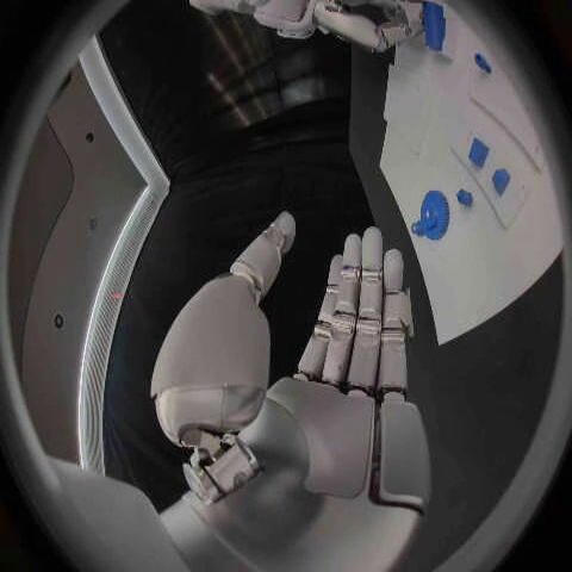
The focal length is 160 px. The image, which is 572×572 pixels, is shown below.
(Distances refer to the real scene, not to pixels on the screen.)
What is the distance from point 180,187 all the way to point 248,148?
0.734 meters

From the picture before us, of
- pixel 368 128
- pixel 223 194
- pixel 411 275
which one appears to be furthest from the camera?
pixel 223 194

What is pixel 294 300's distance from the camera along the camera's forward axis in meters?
0.641

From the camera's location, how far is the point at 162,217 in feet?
3.725

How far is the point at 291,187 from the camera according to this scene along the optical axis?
86.6cm

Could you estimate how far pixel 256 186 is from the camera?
933mm

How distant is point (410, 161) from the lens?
0.722ft

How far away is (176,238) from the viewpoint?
956mm

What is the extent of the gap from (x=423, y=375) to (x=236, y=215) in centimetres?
97.7

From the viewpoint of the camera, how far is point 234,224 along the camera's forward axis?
0.855 metres

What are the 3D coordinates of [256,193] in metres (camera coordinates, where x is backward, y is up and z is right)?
(-0.908, 0.446, -0.189)

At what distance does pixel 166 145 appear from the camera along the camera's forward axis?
1.101 m

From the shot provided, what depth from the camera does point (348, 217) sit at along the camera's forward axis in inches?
28.56

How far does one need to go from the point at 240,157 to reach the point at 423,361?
143.6cm

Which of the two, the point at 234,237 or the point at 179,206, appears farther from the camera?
the point at 179,206

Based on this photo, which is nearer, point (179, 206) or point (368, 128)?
point (368, 128)

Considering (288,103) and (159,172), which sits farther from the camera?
(159,172)

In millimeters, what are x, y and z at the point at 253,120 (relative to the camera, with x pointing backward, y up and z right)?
(-925, 950, -252)

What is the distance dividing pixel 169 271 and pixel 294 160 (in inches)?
38.85

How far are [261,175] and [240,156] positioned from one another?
36.8 centimetres

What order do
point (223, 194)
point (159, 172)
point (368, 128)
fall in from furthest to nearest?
point (159, 172)
point (223, 194)
point (368, 128)

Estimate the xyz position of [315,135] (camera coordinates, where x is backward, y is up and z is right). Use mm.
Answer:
(-948, 847, 186)

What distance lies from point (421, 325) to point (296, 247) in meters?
0.554
